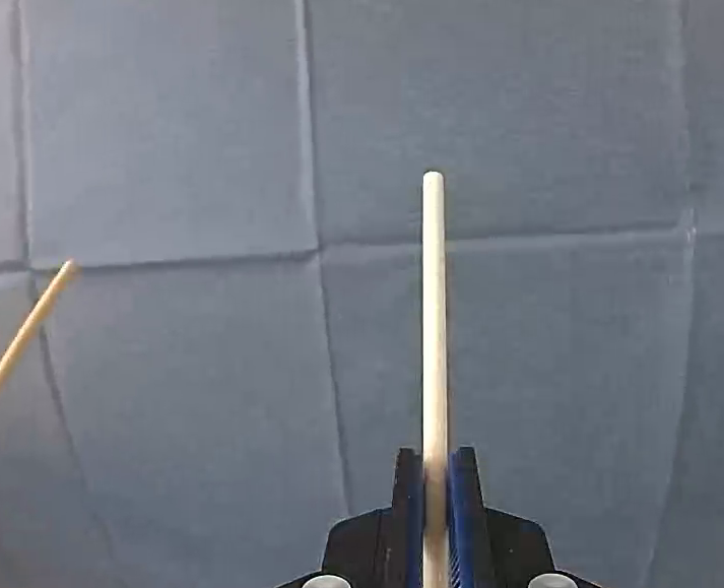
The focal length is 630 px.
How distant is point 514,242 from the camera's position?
330 millimetres

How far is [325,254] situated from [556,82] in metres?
0.158

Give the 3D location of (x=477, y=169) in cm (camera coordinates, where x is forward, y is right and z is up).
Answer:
(32.6, 6.1, 6.7)

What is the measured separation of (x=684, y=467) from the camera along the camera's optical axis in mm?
341

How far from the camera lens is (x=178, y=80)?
344mm

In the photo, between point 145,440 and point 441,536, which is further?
point 145,440

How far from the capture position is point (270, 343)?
0.368m

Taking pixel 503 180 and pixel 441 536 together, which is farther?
pixel 503 180

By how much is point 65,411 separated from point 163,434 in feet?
0.271

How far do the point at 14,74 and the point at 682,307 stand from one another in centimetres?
45.0

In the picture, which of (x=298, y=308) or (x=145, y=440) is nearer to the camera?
(x=298, y=308)

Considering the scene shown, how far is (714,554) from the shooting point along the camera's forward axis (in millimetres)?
354

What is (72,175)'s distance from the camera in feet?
1.209

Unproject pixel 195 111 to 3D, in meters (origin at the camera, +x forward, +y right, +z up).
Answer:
(0.346, -0.098, 0.106)

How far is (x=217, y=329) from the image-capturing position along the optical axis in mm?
372

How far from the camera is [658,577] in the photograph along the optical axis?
14.37 inches

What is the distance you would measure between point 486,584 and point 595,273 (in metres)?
0.274
